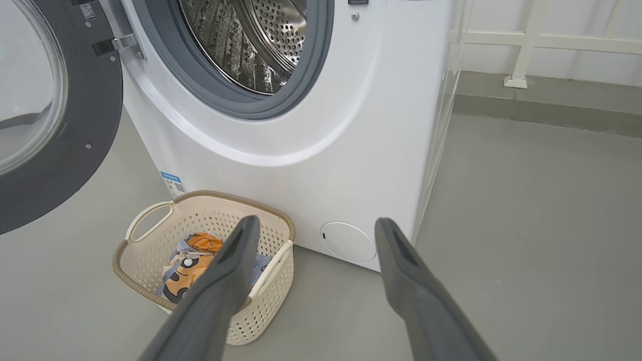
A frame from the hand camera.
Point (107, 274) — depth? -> 61 centimetres
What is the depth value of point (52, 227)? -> 74 centimetres
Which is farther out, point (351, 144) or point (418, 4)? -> point (351, 144)
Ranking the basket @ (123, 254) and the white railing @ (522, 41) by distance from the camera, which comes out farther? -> the white railing
